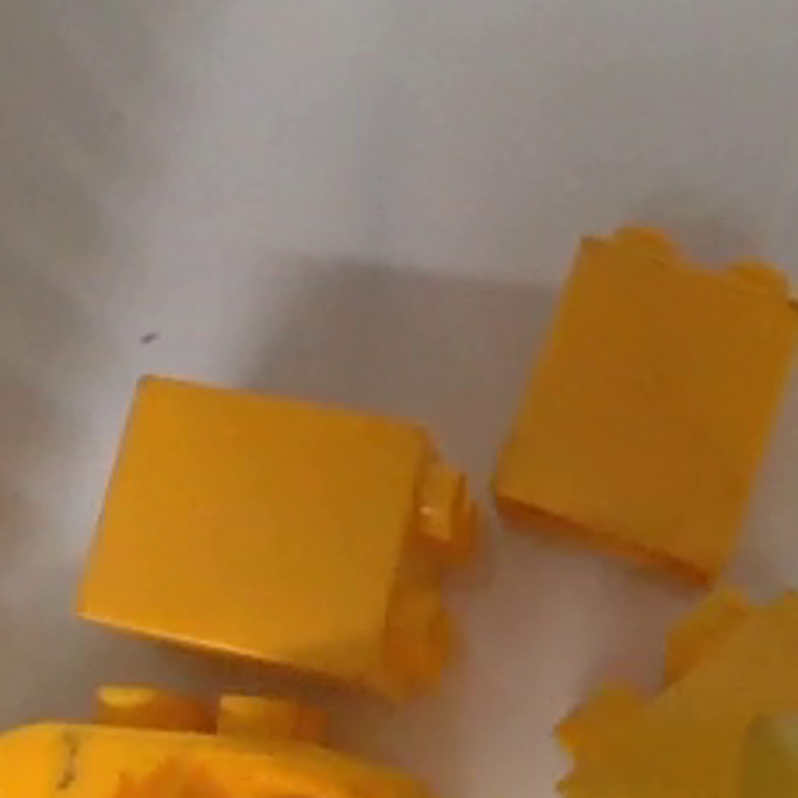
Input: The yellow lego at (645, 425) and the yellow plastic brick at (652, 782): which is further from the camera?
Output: yellow lego
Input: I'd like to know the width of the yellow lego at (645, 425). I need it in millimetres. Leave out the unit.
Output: 31
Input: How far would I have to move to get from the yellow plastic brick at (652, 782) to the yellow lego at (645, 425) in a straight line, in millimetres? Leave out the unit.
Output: 49
